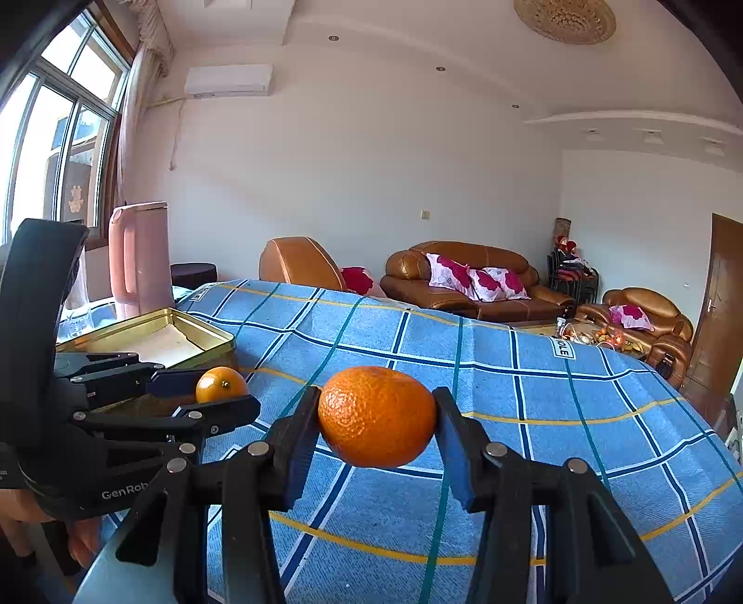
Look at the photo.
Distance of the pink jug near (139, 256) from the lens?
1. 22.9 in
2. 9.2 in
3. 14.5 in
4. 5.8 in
3
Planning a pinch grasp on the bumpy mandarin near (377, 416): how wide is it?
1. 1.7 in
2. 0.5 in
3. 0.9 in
1
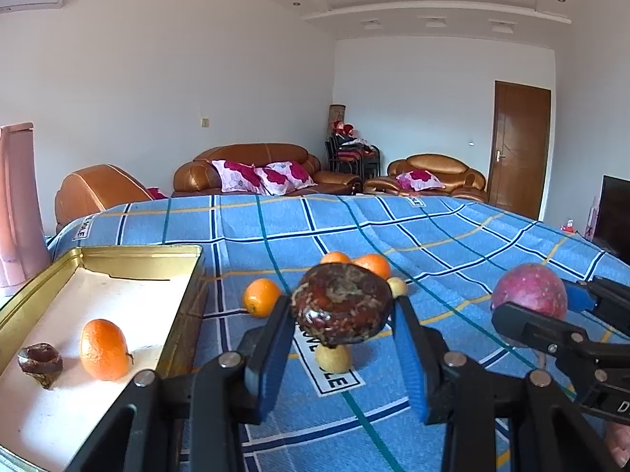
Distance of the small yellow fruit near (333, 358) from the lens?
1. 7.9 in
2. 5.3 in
1
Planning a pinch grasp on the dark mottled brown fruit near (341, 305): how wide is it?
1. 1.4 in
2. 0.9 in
1
